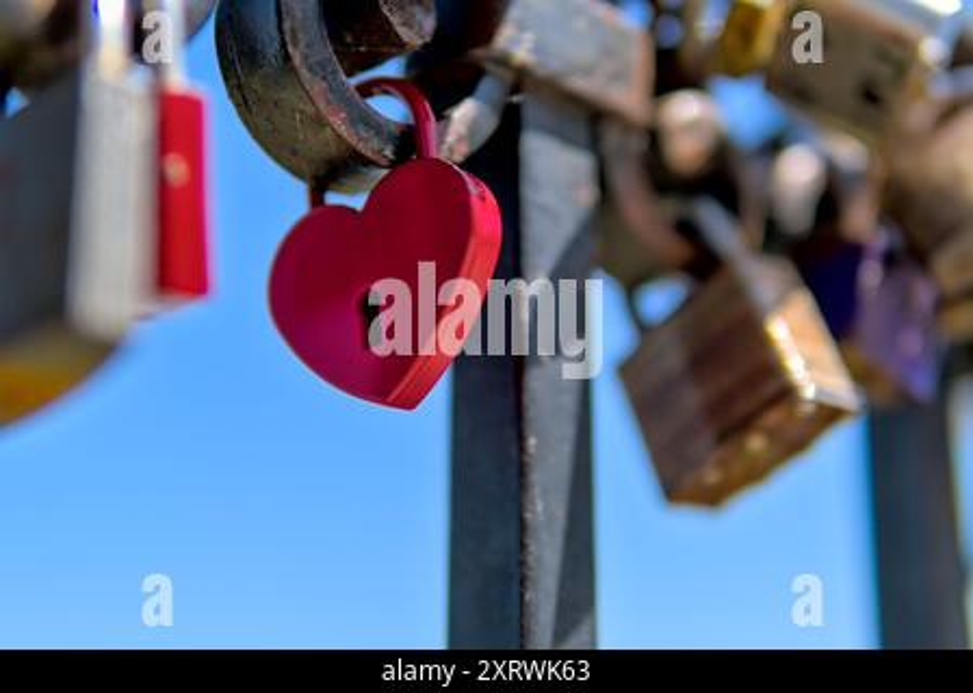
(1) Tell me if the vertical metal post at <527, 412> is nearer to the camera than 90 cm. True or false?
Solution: true
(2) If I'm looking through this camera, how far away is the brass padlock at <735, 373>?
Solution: Seen from the camera, the brass padlock at <735, 373> lies at a depth of 53.7 cm.
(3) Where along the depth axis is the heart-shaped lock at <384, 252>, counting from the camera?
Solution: Along the camera's viewing axis, the heart-shaped lock at <384, 252> is 39.5 cm out.
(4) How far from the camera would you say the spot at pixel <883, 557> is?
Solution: In camera coordinates, the spot at pixel <883, 557> has a depth of 67.5 cm.
